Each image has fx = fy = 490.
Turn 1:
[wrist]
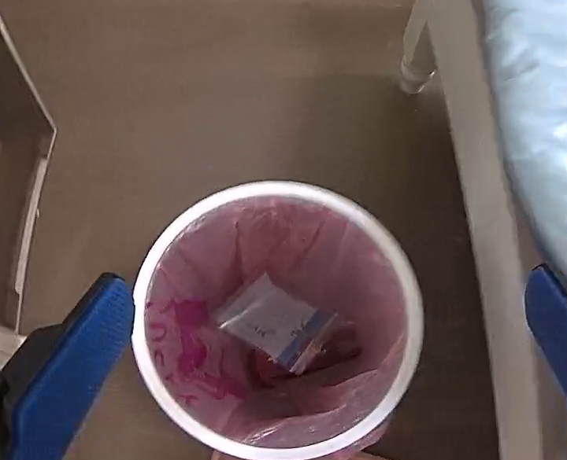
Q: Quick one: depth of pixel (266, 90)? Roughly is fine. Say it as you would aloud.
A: eight hundred forty-three millimetres
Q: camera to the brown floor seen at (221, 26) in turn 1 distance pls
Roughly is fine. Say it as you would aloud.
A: eight hundred ninety-six millimetres
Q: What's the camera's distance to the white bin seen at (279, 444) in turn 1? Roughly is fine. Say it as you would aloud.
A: three hundred eighty-seven millimetres
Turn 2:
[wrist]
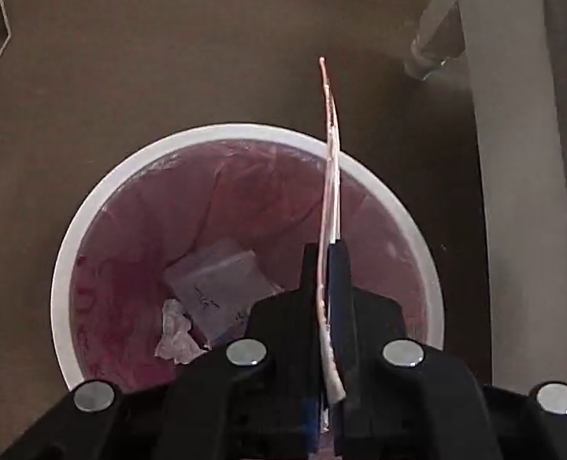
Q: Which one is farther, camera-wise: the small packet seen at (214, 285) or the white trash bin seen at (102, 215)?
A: the small packet
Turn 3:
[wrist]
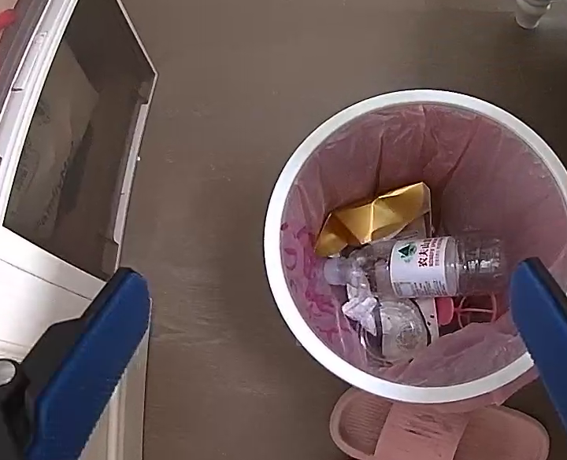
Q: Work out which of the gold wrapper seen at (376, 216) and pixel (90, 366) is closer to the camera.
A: pixel (90, 366)
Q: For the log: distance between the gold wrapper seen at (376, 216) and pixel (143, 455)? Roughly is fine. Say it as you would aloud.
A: four hundred fifty-four millimetres
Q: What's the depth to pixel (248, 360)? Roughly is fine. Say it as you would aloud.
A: six hundred twenty-five millimetres
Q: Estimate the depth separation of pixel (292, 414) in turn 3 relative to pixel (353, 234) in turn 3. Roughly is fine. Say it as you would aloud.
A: eighty-five millimetres
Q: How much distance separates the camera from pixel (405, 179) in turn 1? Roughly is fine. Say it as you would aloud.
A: seven hundred eighty-six millimetres
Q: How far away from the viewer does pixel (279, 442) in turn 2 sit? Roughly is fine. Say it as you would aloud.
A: seventy-four millimetres
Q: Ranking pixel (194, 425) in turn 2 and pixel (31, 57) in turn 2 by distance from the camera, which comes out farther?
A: pixel (31, 57) in turn 2
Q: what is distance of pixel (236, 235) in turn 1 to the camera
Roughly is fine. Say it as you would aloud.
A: five hundred seven millimetres
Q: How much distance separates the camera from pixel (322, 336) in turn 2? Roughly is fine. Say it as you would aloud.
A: eighty-nine millimetres
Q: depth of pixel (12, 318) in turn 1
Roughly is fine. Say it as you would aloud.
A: six hundred sixty-seven millimetres
